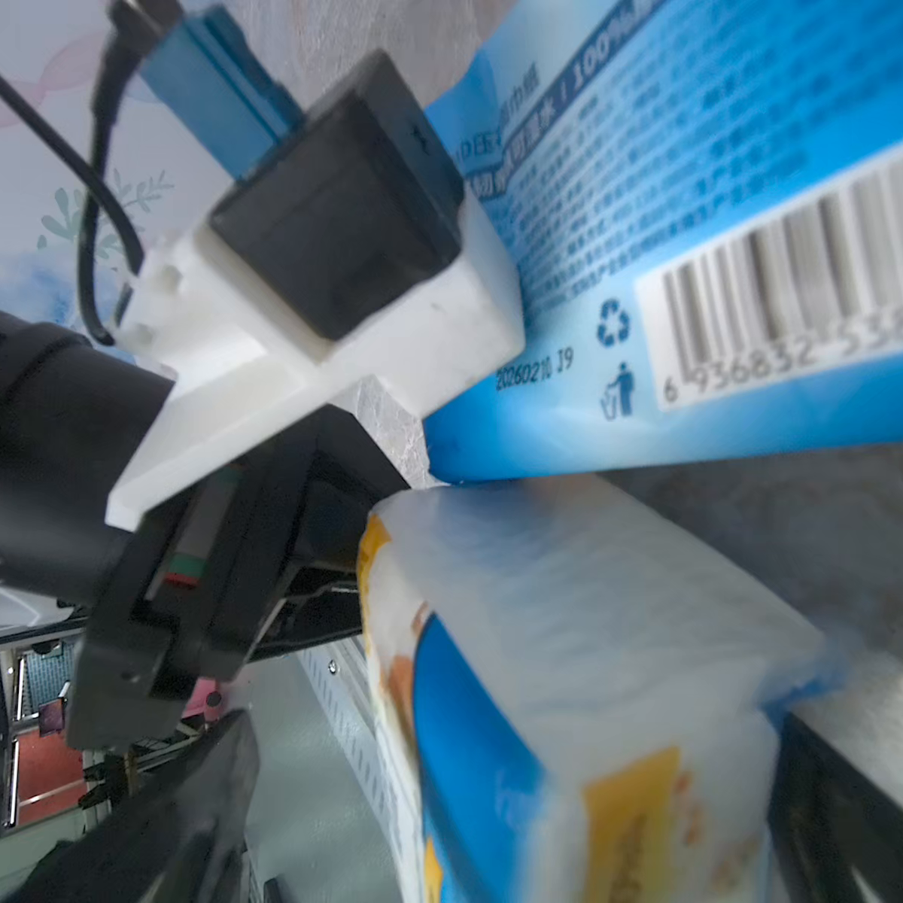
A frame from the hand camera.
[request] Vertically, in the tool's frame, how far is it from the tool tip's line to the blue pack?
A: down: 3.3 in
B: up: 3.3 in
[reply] B
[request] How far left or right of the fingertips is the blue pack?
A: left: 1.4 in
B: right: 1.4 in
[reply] B
